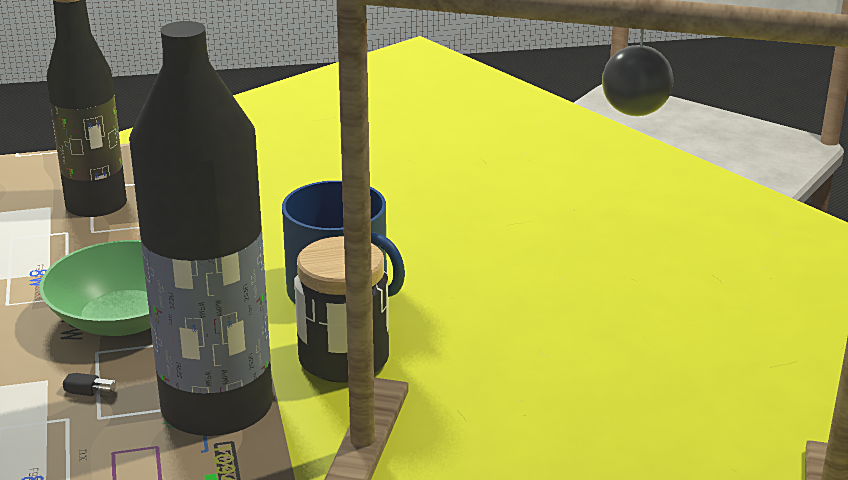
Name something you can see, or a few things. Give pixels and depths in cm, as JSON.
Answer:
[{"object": "bottle", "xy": [202, 243], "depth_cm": 96.7}, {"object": "jar", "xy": [329, 309], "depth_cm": 107.0}]

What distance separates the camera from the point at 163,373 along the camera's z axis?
3.411 ft

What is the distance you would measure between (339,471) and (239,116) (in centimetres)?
26.4

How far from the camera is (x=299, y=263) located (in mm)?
1081

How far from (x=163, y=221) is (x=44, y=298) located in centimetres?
23.8

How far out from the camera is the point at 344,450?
3.338ft

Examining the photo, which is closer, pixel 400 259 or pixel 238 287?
pixel 238 287

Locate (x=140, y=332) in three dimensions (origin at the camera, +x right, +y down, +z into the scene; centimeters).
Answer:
(-24.0, 7.8, 117.2)

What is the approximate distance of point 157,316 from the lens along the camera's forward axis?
1014mm

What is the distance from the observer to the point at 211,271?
980 millimetres

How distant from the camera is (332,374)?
110.1cm

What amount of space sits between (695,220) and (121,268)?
546 mm

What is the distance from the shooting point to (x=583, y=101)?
7.600 feet

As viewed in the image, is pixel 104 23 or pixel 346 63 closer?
pixel 346 63

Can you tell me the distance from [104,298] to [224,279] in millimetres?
264

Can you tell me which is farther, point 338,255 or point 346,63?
point 338,255

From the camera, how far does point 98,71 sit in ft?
4.218

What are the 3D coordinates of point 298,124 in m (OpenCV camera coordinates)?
(-0.139, -0.128, 1.530)
